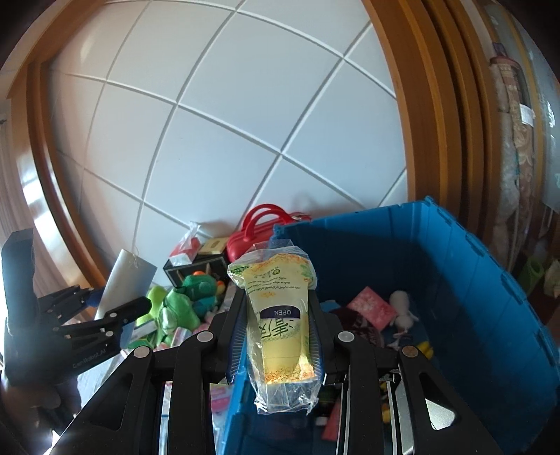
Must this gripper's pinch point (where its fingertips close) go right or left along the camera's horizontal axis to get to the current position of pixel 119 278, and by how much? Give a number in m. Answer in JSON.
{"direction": "left", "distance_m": 0.152}

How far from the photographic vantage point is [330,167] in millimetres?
707

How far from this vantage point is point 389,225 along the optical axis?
19.14 inches

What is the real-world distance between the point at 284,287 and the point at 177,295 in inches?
22.48

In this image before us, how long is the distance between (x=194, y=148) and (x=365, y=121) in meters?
0.61

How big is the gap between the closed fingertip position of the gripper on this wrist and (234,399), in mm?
160

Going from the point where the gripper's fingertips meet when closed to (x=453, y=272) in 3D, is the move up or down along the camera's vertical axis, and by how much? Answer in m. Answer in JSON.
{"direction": "down", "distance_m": 0.032}

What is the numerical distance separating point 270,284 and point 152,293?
26.83 inches

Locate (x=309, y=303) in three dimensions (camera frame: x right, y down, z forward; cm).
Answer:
(1.8, 3.3, 10.8)

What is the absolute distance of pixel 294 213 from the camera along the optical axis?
75.2cm

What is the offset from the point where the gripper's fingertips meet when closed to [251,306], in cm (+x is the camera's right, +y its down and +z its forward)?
(-1.3, -0.2, -2.1)

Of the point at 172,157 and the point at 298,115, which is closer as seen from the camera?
the point at 298,115

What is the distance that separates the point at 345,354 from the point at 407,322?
52.1 centimetres

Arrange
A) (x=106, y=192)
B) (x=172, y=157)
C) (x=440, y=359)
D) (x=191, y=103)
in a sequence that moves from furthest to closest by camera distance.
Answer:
(x=106, y=192), (x=172, y=157), (x=191, y=103), (x=440, y=359)

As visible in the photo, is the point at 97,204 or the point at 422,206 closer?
the point at 422,206

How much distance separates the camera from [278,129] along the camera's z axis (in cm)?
65.0

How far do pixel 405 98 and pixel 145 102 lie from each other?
2.944 ft

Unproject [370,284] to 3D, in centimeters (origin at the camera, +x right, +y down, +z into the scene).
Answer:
(26.7, 12.8, 55.7)

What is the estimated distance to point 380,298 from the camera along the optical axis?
51.8 cm

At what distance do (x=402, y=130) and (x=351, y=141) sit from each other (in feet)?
0.62

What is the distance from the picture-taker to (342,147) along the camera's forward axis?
67.0 cm

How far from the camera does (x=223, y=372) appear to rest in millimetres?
64

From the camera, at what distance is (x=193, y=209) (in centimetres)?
79.6

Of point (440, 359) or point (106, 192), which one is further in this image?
point (106, 192)

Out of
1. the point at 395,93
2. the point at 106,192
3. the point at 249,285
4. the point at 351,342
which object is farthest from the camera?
the point at 106,192

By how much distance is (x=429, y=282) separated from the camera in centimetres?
43.7

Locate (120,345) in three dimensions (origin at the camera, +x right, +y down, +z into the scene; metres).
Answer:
(-0.134, 0.092, 0.135)
